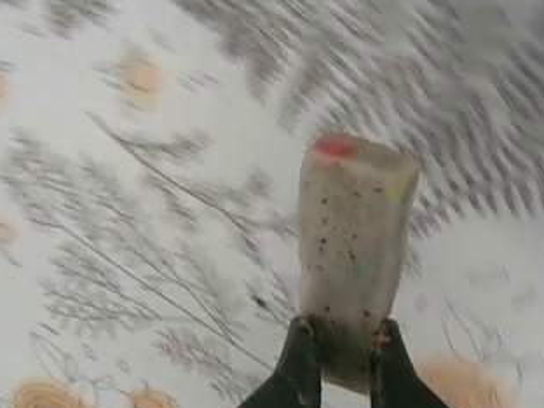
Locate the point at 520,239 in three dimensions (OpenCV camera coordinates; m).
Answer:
(0.076, 0.011, 0.202)

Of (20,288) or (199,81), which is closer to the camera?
(199,81)

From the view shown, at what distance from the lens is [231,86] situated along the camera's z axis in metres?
0.221

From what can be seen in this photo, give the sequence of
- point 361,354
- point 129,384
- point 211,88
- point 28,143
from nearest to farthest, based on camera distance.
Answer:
point 361,354
point 211,88
point 28,143
point 129,384

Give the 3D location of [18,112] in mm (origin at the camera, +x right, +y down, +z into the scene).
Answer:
(-88, -32, 255)

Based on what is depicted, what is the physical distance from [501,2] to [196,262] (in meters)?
0.134

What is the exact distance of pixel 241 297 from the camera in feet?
0.812

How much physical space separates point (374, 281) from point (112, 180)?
0.454 ft

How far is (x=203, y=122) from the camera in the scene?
22.9 cm

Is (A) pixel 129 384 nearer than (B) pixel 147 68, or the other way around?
(B) pixel 147 68

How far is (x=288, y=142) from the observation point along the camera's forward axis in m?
0.220

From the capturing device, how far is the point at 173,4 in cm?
21.9

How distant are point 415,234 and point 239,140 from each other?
0.211ft

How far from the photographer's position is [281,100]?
0.216 m

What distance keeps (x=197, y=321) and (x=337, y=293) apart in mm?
126

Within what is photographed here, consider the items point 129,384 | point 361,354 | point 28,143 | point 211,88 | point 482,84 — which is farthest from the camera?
point 129,384

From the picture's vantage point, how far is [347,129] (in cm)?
21.1

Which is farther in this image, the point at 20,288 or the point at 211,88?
the point at 20,288

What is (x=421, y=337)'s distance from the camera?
0.226 m

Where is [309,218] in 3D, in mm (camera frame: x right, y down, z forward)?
(8, 3, 137)

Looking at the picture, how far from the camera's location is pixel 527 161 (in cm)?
19.4

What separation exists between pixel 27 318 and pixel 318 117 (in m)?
0.155
